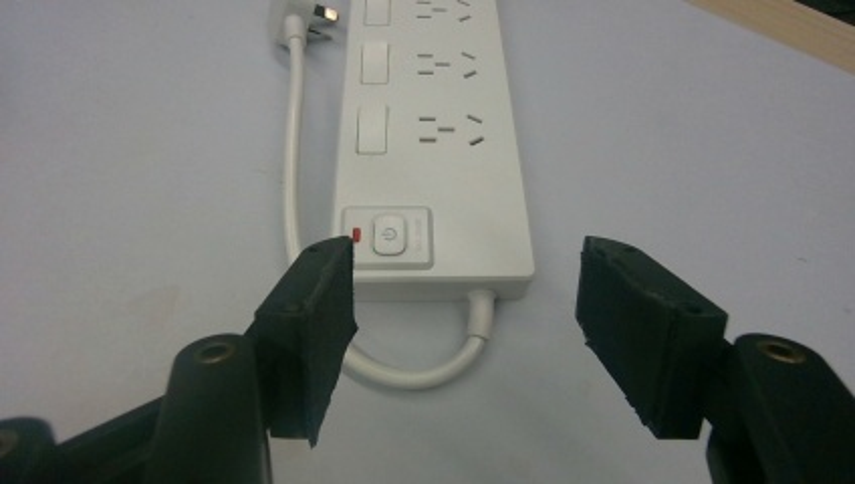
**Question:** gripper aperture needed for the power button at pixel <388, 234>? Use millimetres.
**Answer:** 13 mm

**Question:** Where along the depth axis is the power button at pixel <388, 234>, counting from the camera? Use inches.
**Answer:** 7.2 in

